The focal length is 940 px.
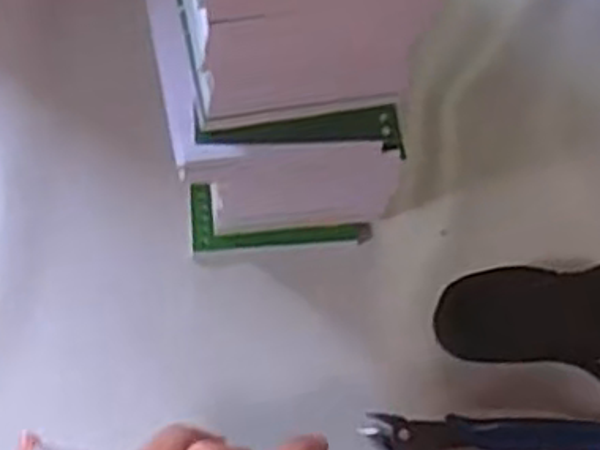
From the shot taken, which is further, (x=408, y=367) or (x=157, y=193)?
(x=157, y=193)

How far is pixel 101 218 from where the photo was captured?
465 mm

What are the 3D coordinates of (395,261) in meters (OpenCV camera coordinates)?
(0.046, 0.017, 0.454)

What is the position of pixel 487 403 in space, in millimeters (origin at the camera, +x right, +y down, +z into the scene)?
(81, 77, 422)

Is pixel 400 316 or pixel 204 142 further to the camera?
pixel 400 316

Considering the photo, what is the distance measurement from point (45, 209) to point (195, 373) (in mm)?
116

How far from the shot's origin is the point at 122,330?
17.10 inches

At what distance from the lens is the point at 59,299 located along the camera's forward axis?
441mm

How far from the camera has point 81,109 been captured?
0.495m

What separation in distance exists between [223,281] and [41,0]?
21.0 cm

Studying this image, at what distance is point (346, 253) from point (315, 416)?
0.081 meters

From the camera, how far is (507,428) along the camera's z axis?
416 millimetres

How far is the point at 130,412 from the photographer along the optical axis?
1.349 feet

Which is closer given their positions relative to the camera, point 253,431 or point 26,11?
point 253,431

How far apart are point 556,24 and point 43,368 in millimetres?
339

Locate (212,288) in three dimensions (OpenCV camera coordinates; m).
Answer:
(-0.041, 0.029, 0.446)

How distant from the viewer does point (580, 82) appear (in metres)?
0.526

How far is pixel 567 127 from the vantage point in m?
0.513

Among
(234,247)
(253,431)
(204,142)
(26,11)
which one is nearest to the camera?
(204,142)

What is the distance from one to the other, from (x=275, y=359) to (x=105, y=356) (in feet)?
0.247

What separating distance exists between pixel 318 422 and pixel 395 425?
33 mm

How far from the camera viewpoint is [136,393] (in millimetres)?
417

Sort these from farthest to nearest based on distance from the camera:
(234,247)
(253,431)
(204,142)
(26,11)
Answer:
(26,11) > (234,247) > (253,431) > (204,142)
